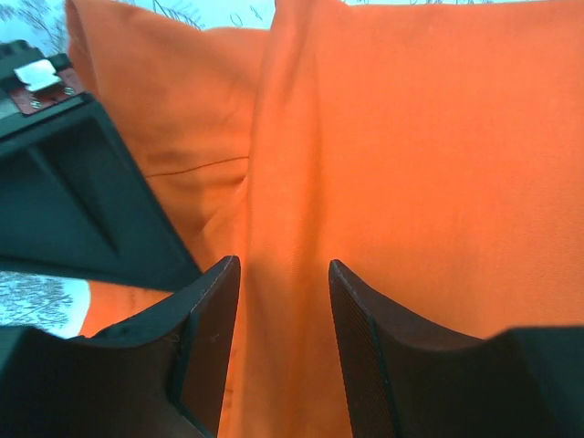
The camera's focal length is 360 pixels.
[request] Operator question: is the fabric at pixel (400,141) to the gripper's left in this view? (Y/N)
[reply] N.
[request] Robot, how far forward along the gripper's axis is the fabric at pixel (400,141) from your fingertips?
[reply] Approx. 4 cm.
